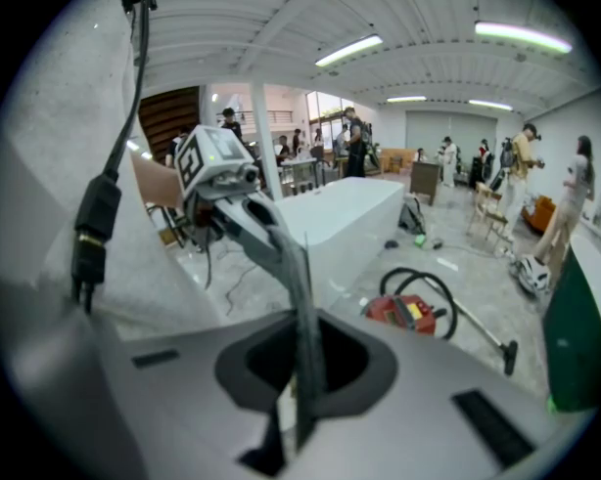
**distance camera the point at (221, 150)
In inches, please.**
6.0 inches or so.

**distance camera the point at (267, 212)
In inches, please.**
8.2 inches or so.

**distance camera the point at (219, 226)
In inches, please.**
7.4 inches or so.

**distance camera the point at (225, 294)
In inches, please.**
45.8 inches or so.

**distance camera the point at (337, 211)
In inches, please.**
35.5 inches or so.

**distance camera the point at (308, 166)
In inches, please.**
120.8 inches or so.

